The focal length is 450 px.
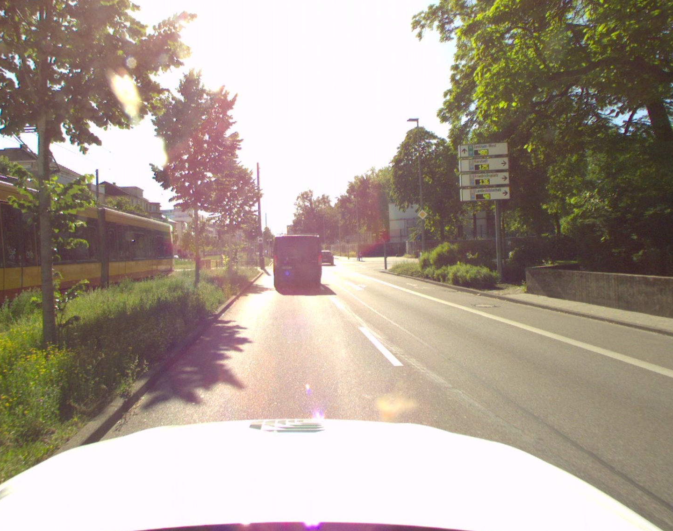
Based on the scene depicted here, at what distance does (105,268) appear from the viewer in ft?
53.1

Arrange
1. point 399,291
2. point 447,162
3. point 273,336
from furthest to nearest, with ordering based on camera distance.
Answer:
1. point 447,162
2. point 399,291
3. point 273,336

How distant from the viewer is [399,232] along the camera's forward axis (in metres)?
77.8

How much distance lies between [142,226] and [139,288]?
776 centimetres

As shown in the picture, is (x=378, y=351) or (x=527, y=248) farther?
(x=527, y=248)

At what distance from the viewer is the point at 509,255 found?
20.4 m

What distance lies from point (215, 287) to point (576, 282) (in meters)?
10.3

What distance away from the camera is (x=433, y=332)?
850 cm

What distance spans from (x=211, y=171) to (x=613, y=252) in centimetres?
1165

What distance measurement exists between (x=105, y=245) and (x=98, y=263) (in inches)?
43.0

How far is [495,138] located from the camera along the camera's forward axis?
2029cm

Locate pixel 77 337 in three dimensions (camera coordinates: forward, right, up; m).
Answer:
(6.22, -3.81, -1.04)

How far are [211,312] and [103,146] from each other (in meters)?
5.00

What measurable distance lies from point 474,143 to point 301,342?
13.5 m

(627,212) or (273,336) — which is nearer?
(273,336)

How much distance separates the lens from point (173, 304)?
8.86 meters

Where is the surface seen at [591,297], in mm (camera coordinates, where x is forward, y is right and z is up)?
(11958, 6075, -746)

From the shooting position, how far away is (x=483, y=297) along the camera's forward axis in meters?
14.9

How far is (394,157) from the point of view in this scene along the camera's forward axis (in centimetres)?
2984

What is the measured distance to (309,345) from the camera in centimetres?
727

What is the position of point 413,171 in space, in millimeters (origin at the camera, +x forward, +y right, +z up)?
(28207, 4474, 5717)

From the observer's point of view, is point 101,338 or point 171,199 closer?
point 101,338

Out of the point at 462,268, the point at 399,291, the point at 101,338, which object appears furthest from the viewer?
the point at 462,268
